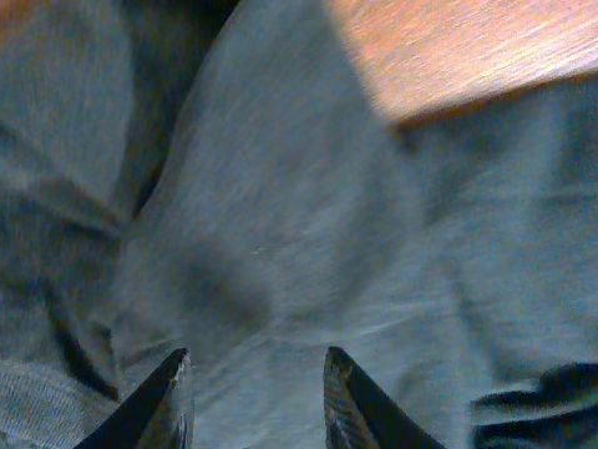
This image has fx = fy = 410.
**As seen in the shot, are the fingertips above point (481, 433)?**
Yes.

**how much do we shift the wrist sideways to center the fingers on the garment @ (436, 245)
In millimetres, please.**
Around 63 mm right.

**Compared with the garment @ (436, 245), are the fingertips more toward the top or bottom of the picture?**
The fingertips are nearer the bottom of the picture than the garment @ (436, 245).

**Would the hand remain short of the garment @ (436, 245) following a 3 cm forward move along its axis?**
yes

